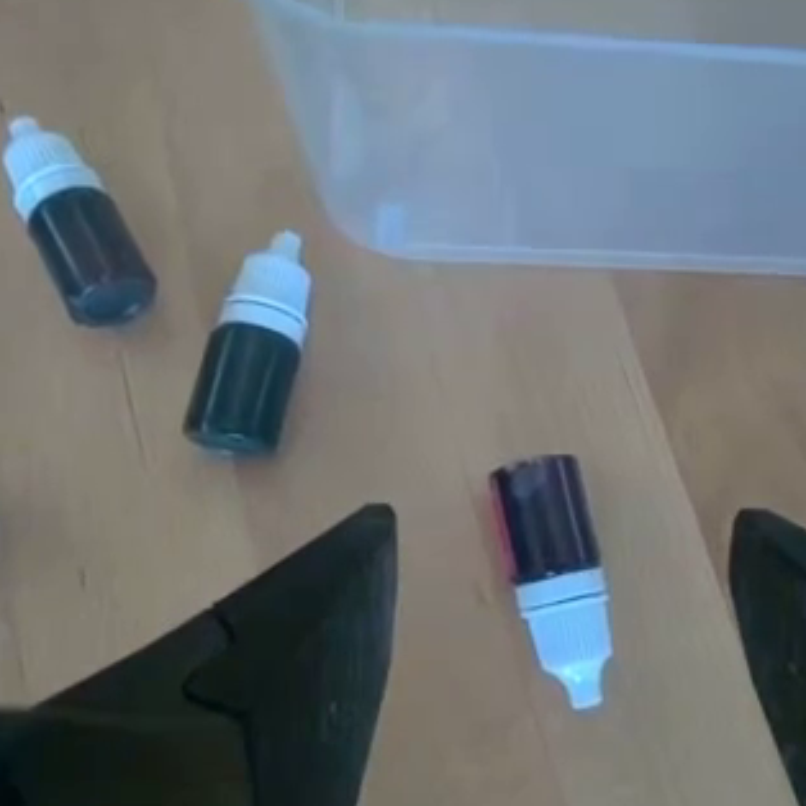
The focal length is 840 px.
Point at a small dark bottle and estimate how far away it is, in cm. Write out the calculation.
Location: (98, 270)
Endpoints: (34, 239), (112, 199)
Apparent size = sqrt((112 - 34)^2 + (239 - 199)^2) = 88 px
Actual size ≈ 1.7 cm
Distance = focal length * actual size / apparent size = 840 * 1.7 / 88 = 16.2 cm
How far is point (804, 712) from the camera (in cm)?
8.8
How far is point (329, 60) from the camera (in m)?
0.125
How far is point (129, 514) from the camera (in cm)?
16.9
